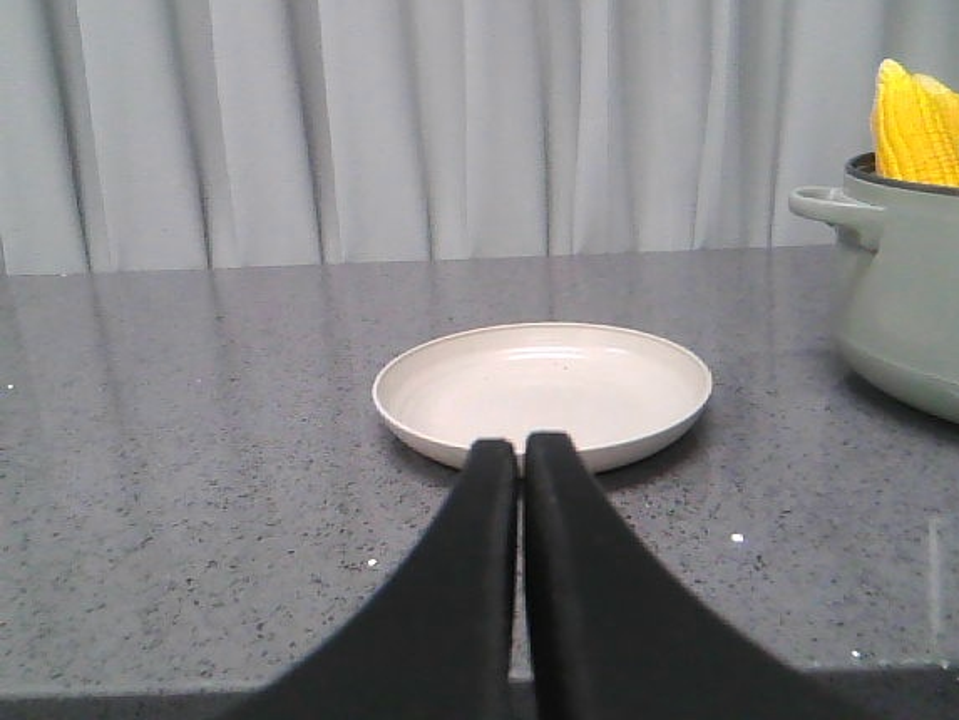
Q: What's the horizontal offset of the white plate from the tool tip in this view?
A: right 69 millimetres
Q: How far does the grey-green pot sit from the gripper fingertips?
A: 366 millimetres
Q: What forward distance along the approach axis separates the fingertips from the white plate?
A: 348 millimetres
